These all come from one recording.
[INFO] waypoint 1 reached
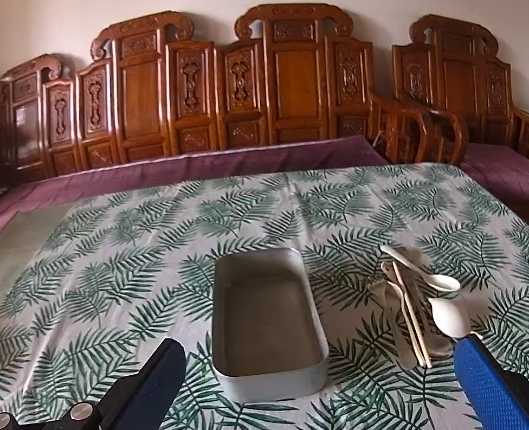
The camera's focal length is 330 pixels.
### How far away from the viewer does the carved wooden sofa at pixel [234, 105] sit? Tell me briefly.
About 55.9 inches from the camera.

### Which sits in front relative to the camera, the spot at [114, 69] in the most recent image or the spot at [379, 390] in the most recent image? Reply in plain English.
The spot at [379, 390] in the most recent image, I think.

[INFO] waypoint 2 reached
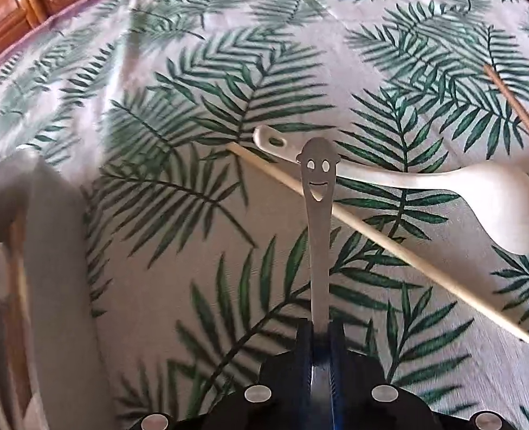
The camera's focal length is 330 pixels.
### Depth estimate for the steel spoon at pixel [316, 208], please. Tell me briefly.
5.5 inches from the camera.

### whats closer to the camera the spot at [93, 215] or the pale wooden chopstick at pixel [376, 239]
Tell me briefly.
The pale wooden chopstick at pixel [376, 239], it seems.

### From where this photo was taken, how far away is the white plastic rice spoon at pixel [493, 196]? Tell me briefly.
5.3 inches from the camera.

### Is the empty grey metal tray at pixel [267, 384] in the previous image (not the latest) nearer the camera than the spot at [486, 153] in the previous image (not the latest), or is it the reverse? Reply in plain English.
The empty grey metal tray at pixel [267, 384] in the previous image (not the latest), I think.

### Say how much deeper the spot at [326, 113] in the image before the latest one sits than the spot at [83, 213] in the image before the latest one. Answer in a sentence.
The spot at [326, 113] in the image before the latest one sits 25.4 inches further back.

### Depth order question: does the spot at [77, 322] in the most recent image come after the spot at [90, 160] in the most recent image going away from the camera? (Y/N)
N

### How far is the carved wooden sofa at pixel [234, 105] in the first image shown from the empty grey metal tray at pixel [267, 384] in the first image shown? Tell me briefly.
About 51.2 inches apart.

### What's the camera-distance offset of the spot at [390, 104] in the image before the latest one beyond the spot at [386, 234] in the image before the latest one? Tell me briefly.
Estimated 22.7 inches.

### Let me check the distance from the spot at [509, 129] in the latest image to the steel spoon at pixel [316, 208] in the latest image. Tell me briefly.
approx 6.2 inches

